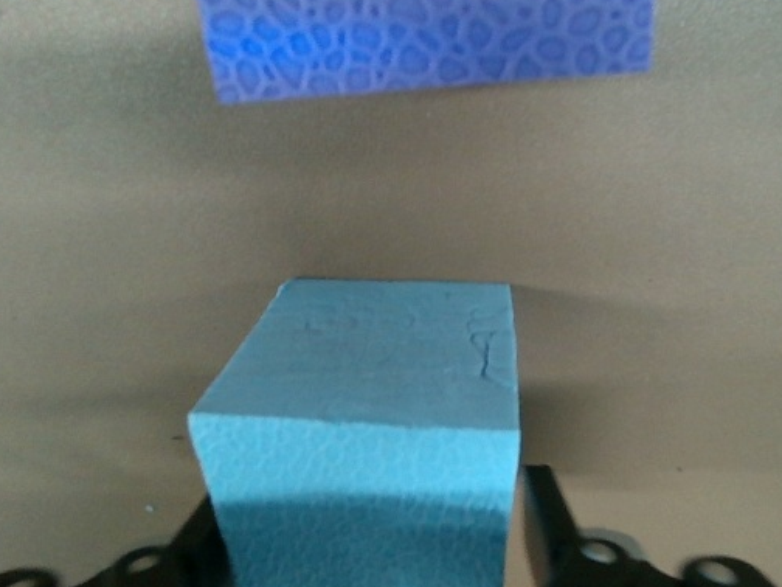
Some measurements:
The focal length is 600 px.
From the fingertips, how would one move along the gripper's axes to arrive at the blue block at x=354, y=434 in mm? A rough figure will do. Use signs: + is right and down and forward. (-3, -39, -55)
